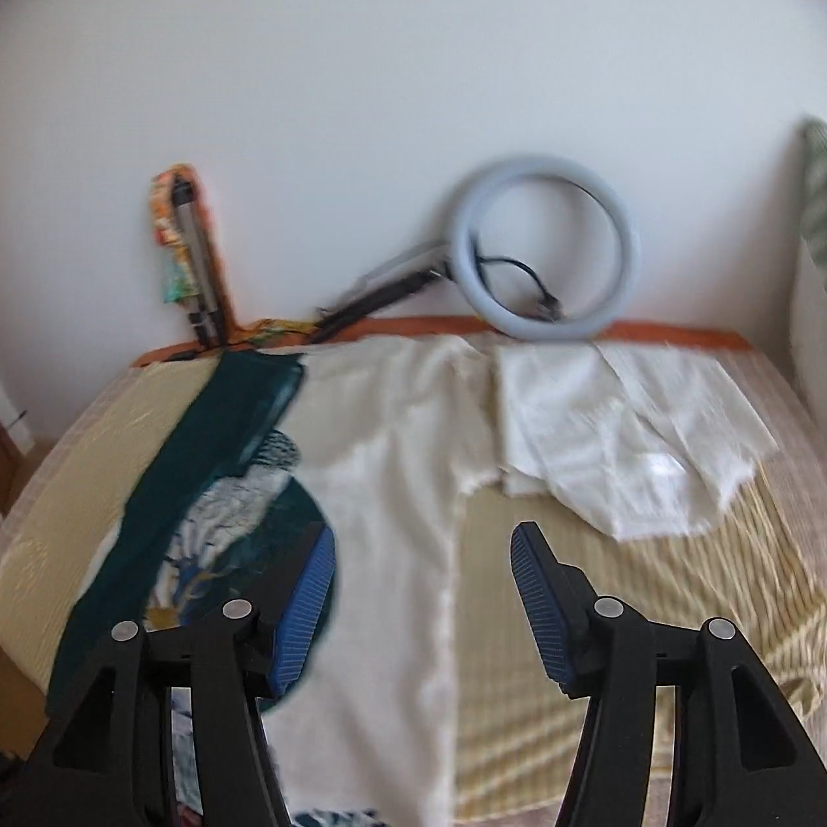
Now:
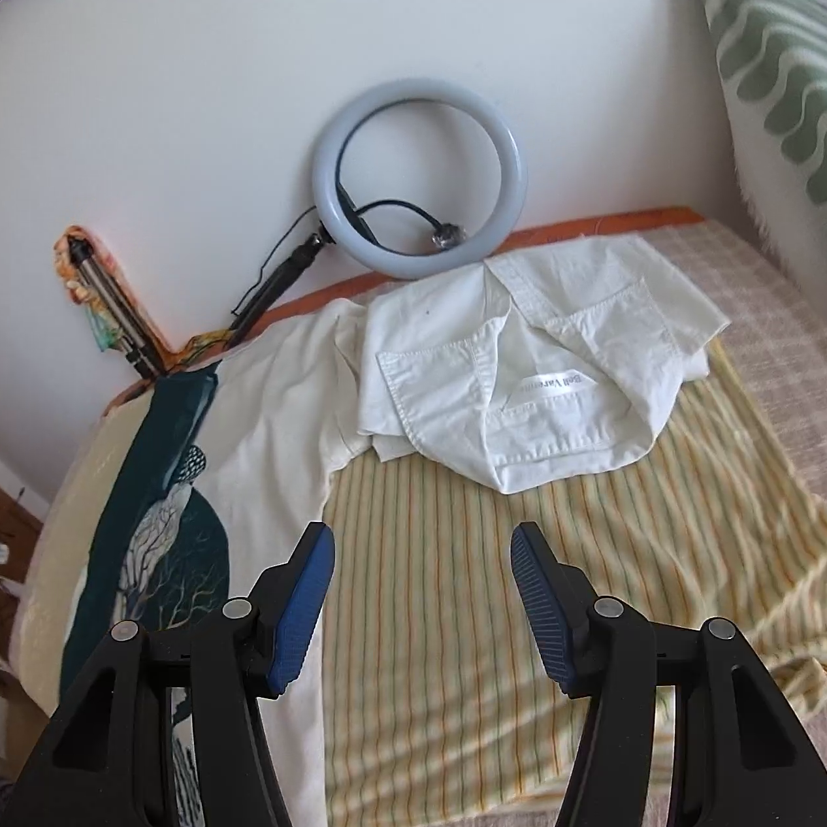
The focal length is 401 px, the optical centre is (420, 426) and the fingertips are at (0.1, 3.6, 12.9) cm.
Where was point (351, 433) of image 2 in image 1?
[487, 465]
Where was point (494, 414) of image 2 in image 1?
[613, 477]
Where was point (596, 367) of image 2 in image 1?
[686, 458]
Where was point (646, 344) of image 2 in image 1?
[721, 450]
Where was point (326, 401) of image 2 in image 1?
[450, 428]
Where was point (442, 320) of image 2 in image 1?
[566, 388]
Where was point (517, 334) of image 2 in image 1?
[628, 417]
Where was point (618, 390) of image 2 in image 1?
[699, 479]
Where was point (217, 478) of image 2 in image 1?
[327, 475]
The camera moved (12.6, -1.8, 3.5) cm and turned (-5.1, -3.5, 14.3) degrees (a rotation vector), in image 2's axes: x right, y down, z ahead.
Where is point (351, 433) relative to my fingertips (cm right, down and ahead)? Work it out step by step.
Match in image 1: (487, 465)
Lens distortion: small
Corrected for the turn = (487, 465) rotated by (5.1, 3.5, -14.3) degrees = (515, 409)
Shift in x = 515 - 351 = 164 px
Pixels from centre = 515 - 420 = 95 px
Depth = (focal length * move right - pixels from centre * move ahead) / shift = (401 * 12.6 - 95 * 3.5) / 164 = (5052.6 - 332.5) / 164 = 4720.1 / 164 = 28.8 cm
Right of the camera = (x - centre x) * depth / focal length = (351 - 420) * 28.8 / 401 = -5.0 cm
Down from the camera = (y - centre y) * depth / focal length = (433 - 426) * 28.8 / 401 = 0.5 cm
From the fingertips = (right, down, depth) - fingertips = (-5.0, 0.5, 28.8) - (0.1, 3.6, 12.9) = (-5.1, -3.1, 15.9) cm
Would the fingertips close on that exact spot? no
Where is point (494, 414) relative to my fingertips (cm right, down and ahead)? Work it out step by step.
Match in image 1: (613, 477)
Lens distortion: too large to triangulate
Depth by eye ~ 23.7 cm
Right of the camera = (x - centre x) * depth / focal length = (494 - 420) * 23.7 / 401 = 4.4 cm
Down from the camera = (y - centre y) * depth / focal length = (414 - 426) * 23.7 / 401 = -0.7 cm
From the fingertips = (right, down, depth) - fingertips = (4.4, -0.7, 23.7) - (0.1, 3.6, 12.9) = (4.3, -4.3, 10.8) cm
Would the fingertips close on that exact spot? no
